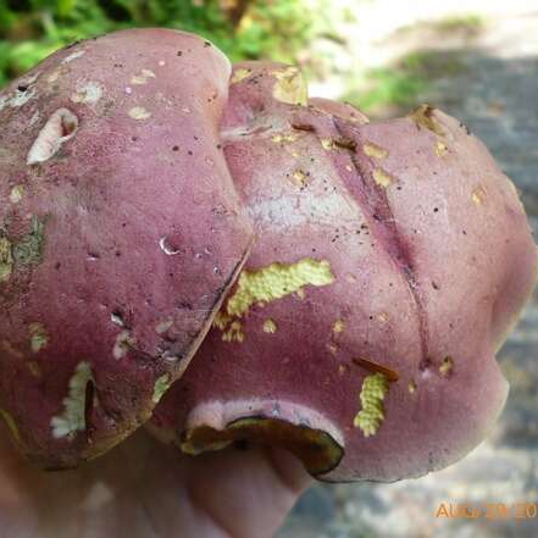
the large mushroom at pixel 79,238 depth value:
26.2 cm.
